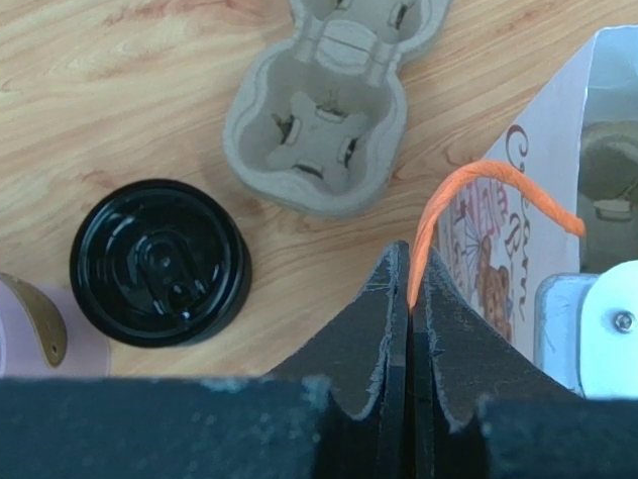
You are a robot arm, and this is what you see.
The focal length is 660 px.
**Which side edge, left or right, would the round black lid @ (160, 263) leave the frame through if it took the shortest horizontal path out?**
left

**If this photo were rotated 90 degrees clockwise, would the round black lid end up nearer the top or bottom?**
top

